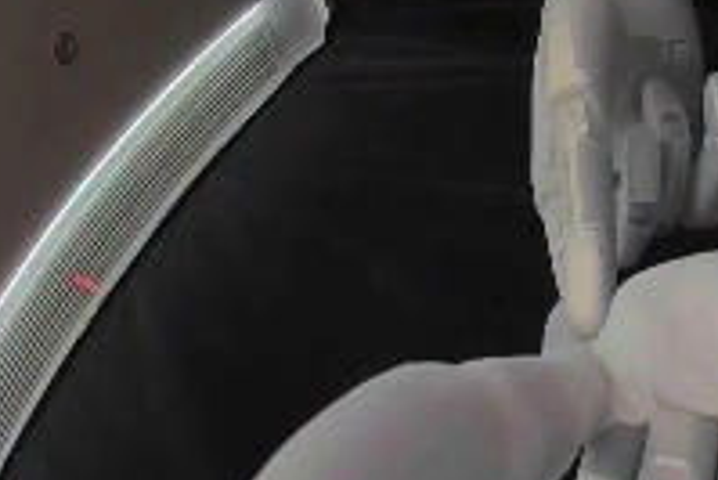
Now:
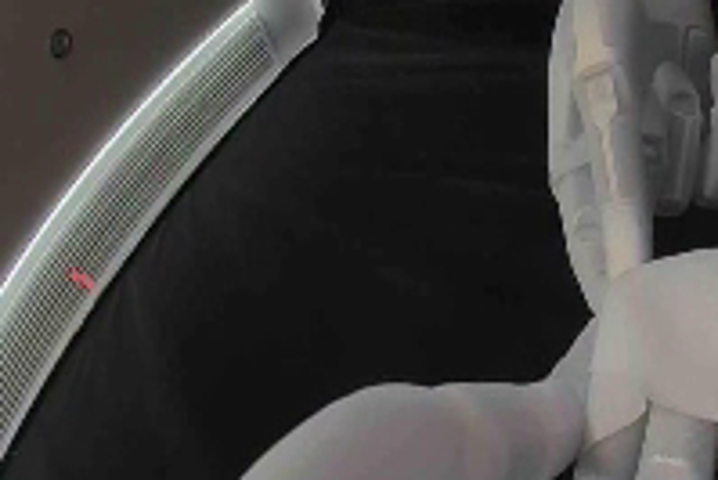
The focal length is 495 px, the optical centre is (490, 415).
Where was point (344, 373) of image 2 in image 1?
[345, 379]
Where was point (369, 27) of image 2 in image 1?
[374, 33]
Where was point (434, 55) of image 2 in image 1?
[439, 62]
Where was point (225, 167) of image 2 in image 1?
[229, 173]
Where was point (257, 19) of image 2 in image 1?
[262, 25]
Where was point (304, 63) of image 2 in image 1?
[309, 68]
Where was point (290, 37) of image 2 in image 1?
[295, 43]
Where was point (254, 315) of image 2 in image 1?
[257, 322]
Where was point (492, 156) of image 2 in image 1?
[496, 164]
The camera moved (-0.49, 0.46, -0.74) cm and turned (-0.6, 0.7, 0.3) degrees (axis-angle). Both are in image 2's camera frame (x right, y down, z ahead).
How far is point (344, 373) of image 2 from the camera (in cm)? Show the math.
Same point in image 1: (345, 379)
Lens distortion: too large to triangulate
Estimated depth: about 76.4 cm
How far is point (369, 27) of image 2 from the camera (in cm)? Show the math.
Same point in image 1: (374, 33)
Lens distortion: too large to triangulate
Estimated depth: about 125.6 cm
